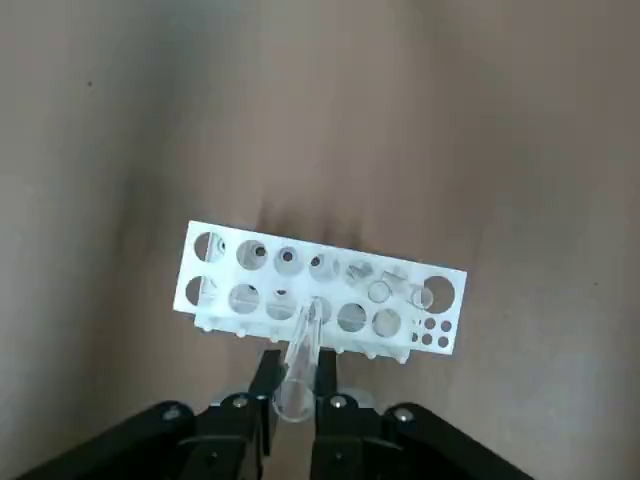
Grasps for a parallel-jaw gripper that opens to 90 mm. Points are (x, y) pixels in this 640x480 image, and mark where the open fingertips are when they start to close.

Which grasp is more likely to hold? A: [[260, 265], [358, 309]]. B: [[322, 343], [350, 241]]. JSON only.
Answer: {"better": "B", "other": "too_narrow"}

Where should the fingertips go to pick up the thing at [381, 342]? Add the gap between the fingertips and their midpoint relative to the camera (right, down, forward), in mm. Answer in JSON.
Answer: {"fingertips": [[314, 340], [334, 235]], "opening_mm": 90, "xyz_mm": [2, 35, 326]}

